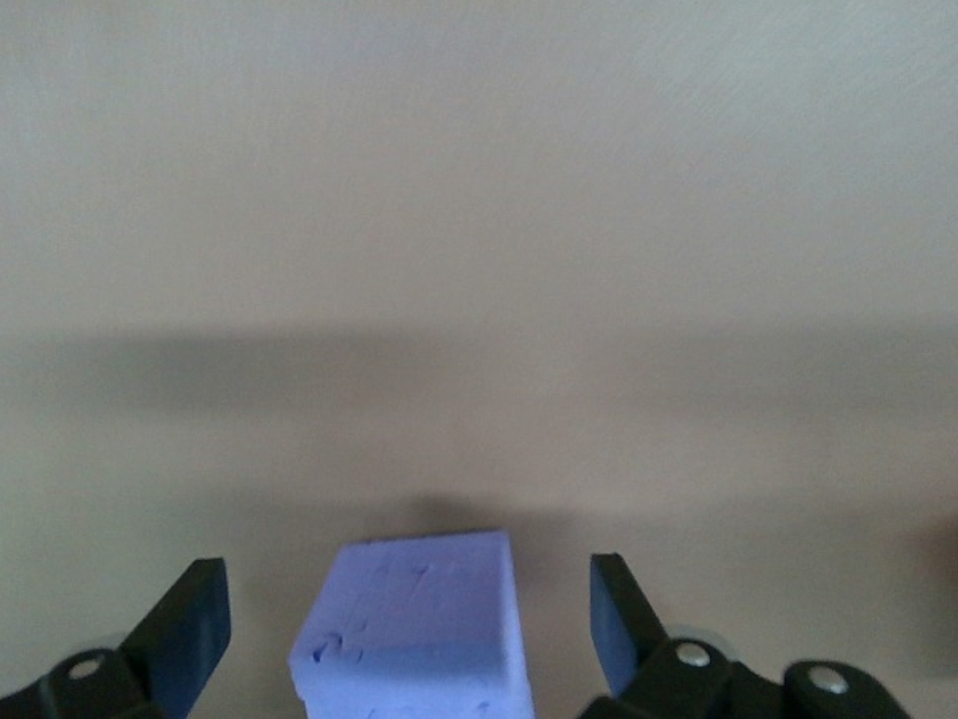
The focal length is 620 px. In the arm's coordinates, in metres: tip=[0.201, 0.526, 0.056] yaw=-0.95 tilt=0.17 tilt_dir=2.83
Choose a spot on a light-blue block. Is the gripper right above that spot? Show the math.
Light-blue block: pixel (411, 635)
Where the gripper would land: (441, 476)
Offset right in the image ≈ 0.001 m
Offset up in the image ≈ -0.016 m
Image right, in the arm's axes = (cos(yaw), sin(yaw)) = (cos(-0.95), sin(-0.95)) = (0.582, -0.813)
Image up, in the arm's axes = (-sin(yaw), cos(yaw)) = (0.813, 0.582)
Move = offset right · image right + offset up · image up = 0.001 · (0.582, -0.813) + (-0.016) · (0.813, 0.582) = (-0.012, -0.010) m
Goal = tip + move = (0.201, 0.526) + (-0.012, -0.010) = (0.189, 0.516) m
Distance to move = √((-0.012)² + (-0.010)²) = 0.016 m
Lined up (within 0.02 m)? 0.016 < 0.02, so yes
